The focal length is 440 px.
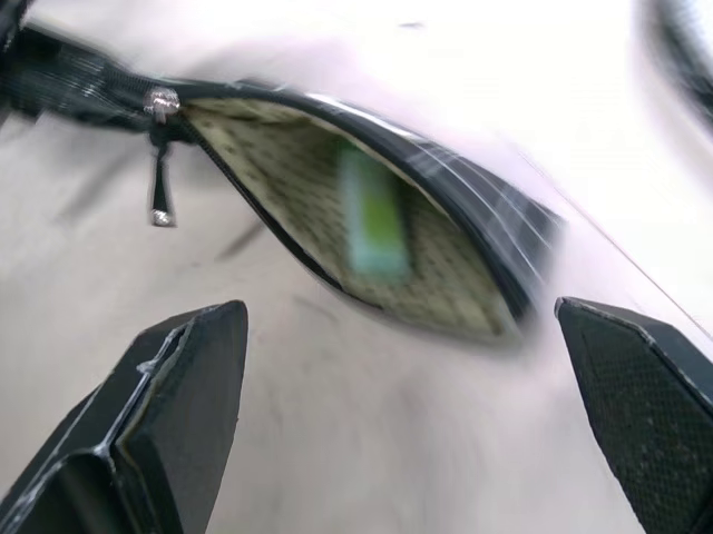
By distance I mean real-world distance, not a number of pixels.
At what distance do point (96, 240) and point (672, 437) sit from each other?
0.257m

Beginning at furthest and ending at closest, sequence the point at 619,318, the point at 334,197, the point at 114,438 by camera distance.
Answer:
the point at 334,197 → the point at 619,318 → the point at 114,438

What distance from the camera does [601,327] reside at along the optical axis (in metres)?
0.082

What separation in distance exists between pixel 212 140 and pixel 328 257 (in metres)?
0.071

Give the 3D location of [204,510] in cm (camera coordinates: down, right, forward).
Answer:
(4.0, -2.4, 7.2)

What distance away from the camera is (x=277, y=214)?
0.650ft

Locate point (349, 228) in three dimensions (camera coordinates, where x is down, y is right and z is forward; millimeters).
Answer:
(-17, -1, 198)

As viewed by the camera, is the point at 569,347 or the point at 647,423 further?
the point at 569,347

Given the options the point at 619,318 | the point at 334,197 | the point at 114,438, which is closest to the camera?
the point at 114,438

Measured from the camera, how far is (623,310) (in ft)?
0.268

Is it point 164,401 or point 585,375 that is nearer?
point 164,401

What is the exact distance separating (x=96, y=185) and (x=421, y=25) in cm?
23.4

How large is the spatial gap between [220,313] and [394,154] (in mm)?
98

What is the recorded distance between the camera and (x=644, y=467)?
71 millimetres

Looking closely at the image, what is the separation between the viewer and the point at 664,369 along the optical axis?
6.5 cm

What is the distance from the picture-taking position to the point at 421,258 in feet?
0.632

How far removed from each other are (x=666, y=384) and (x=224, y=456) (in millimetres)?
75

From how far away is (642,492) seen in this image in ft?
0.235

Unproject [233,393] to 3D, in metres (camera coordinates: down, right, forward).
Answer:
(0.026, -0.024, 0.090)

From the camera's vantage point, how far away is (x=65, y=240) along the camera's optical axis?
0.775 ft

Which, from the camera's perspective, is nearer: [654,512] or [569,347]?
[654,512]

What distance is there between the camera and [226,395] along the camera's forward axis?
0.086 metres
